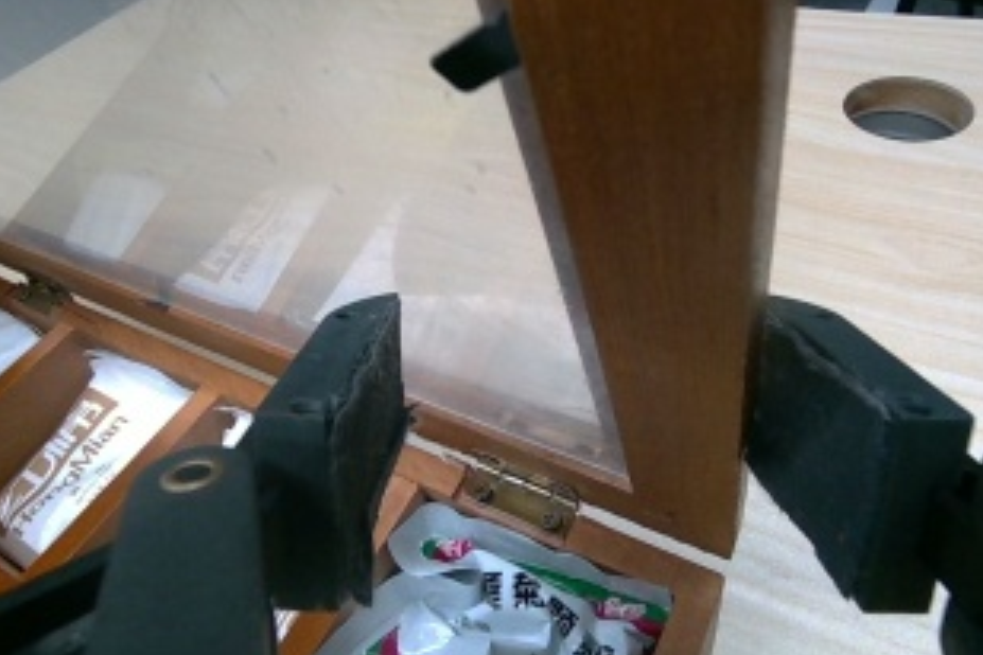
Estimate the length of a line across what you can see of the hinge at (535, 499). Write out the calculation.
True size ≈ 2.5 cm
Endpoints: (469, 471), (575, 516)
Size in the image = √((575 - 469)² + (516 - 471)²) = 115 px
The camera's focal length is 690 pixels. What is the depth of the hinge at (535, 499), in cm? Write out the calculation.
Distance from the camera = focal length · true size / size in the image = 690 · 2.5 / 115 = 15.0 cm
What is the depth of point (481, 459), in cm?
14.9
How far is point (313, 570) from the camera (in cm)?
7.3
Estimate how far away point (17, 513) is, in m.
0.18
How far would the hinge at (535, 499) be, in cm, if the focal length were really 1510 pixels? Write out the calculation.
Distance from the camera = focal length · true size / size in the image = 1510 · 2.5 / 115 = 32.8 cm
